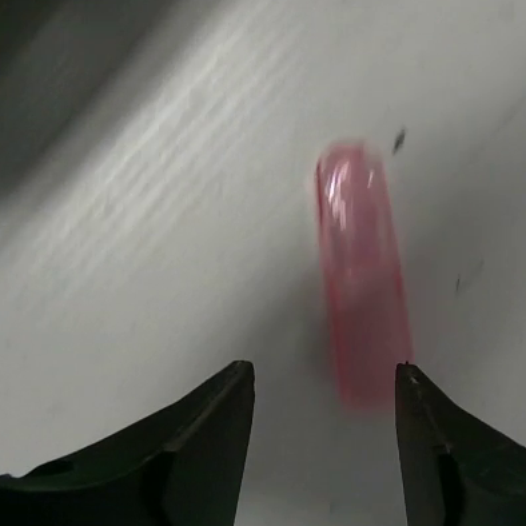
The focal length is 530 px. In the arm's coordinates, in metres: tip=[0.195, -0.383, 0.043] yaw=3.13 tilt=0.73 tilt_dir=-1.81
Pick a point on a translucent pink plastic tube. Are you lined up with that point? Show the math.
Translucent pink plastic tube: at (365, 290)
Going straight down, the gripper lands at: (309, 351)
Gap right in the image: about 0.019 m
Gap up in the image: about 0.021 m
Image right, in the arm's axes = (cos(yaw), sin(yaw)) = (cos(3.13), sin(3.13)) = (-1.000, 0.012)
Image up, in the arm's axes = (-sin(yaw), cos(yaw)) = (-0.012, -1.000)
Move = gap right * image right + gap up * image up = 0.019 * (-1.000, 0.012) + 0.021 * (-0.012, -1.000) = (-0.019, -0.021) m
New position = tip + move = (0.195, -0.383) + (-0.019, -0.021) = (0.176, -0.404) m
Distance to move = sqrt((-0.019)^2 + (-0.021)^2) = 0.028 m
Lined up (within 0.02 m)? 0.028 >= 0.02, so no
